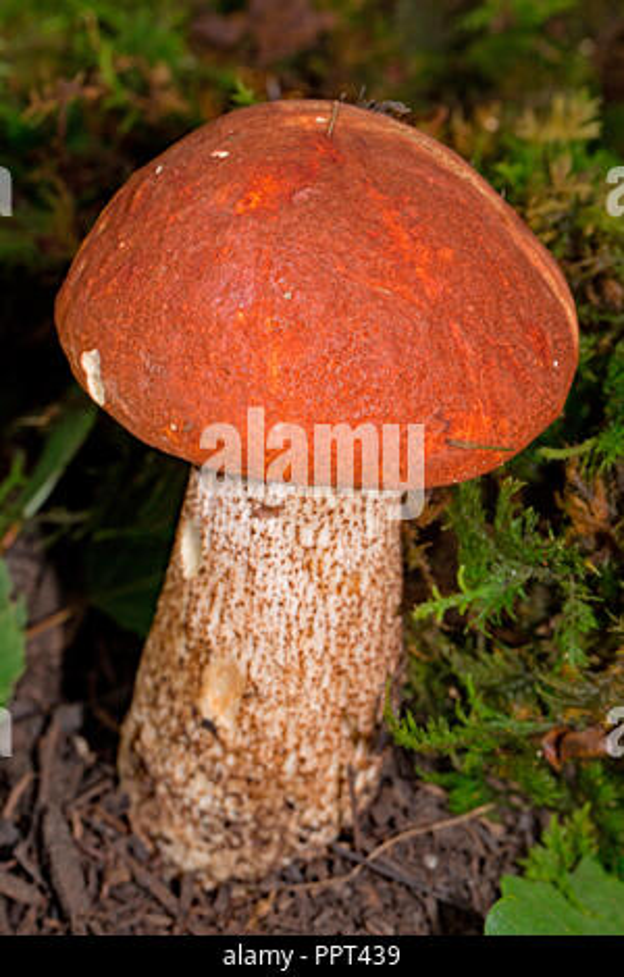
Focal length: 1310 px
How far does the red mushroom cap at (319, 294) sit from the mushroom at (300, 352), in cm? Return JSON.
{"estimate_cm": 1.0}

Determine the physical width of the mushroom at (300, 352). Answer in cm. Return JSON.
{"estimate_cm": 7.6}

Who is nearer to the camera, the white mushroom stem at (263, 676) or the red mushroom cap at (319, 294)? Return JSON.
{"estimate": "red mushroom cap"}

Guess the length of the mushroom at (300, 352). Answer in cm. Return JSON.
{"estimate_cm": 13.2}

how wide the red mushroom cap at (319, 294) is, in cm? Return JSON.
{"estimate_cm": 8.3}

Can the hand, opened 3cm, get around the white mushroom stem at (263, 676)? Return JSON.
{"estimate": false}

